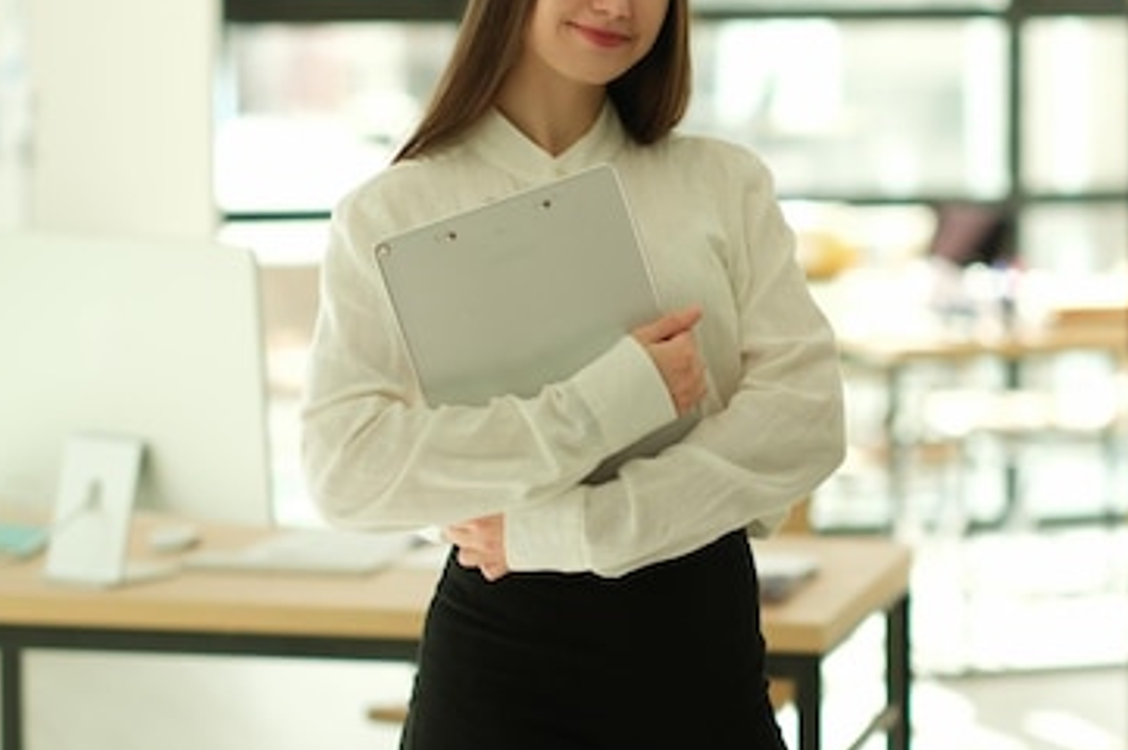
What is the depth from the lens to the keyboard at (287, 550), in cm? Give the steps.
Edges: (191, 553), (400, 559)
Real size across the line of sight ≈ 28.4 cm
Apparent size = √((400 − 191)² + (559 − 553)²) = 209 px
Focal length ≈ 2880 px
Depth = focal length × real size ÷ apparent size = 2880 × 28.4 ÷ 209 = 391.3 cm
